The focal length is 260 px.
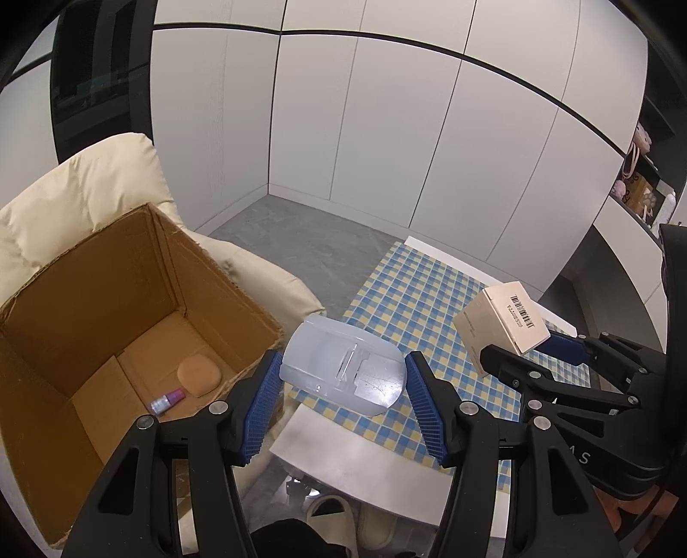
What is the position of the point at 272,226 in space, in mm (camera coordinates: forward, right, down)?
(1337, -369, -336)

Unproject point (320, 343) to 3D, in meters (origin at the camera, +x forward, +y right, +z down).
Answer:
(0.117, -0.009, 0.024)

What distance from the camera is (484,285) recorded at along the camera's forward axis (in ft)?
1.770

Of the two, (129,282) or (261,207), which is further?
(261,207)

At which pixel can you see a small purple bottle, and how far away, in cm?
(167, 400), 28.2 cm

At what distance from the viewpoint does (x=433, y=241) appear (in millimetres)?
1350

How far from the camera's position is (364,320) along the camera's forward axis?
0.421 m

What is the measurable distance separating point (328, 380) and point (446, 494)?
29.7cm

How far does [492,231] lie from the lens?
3.800 ft

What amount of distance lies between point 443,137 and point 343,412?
1163 mm

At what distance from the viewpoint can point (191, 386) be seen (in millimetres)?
315

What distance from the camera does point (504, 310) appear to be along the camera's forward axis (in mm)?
147

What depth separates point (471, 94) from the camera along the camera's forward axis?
0.784 metres

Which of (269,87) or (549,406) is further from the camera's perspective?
(269,87)

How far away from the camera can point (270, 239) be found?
1258 mm

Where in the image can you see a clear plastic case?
(341, 368)

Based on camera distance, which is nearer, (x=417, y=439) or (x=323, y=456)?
(x=323, y=456)

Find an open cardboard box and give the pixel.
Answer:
[107, 300]

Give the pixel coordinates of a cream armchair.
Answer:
(78, 193)

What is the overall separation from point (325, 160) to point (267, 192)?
47.9 cm
